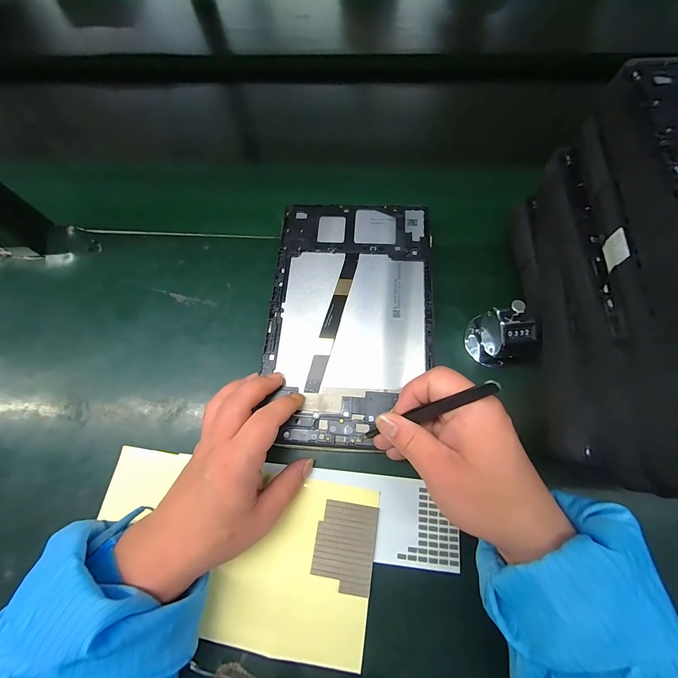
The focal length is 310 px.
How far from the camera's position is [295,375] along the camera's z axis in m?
0.27

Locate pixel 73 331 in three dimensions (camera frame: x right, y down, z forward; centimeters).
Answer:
(-27.7, -0.8, 32.1)

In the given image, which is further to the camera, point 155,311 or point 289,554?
point 155,311

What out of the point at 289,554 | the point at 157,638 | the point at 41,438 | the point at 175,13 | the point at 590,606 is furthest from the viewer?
the point at 175,13

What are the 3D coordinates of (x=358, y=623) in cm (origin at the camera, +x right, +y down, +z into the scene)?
(1.4, 21.4, 23.1)

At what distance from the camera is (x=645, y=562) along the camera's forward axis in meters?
0.16

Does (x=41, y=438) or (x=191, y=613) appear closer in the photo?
(x=191, y=613)

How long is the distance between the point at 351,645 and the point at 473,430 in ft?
0.63

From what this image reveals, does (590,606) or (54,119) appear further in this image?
(54,119)

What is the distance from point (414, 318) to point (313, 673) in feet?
0.93

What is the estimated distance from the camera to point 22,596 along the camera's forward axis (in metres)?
0.19

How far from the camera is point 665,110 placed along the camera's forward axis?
0.17m

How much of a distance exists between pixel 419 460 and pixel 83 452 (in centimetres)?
29.9

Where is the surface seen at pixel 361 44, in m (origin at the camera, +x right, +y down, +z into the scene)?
(0.058, -0.756, 0.791)

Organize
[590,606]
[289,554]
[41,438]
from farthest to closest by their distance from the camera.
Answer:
[41,438]
[289,554]
[590,606]

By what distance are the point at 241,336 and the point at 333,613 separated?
9.60 inches

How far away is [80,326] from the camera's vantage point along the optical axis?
0.32 meters

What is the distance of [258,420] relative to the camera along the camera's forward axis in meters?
0.23

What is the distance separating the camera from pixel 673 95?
172 mm

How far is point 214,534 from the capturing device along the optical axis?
0.20 metres

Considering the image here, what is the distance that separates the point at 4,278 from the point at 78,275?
0.09 meters

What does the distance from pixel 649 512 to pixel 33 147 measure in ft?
3.96

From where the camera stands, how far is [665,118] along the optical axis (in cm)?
16.7
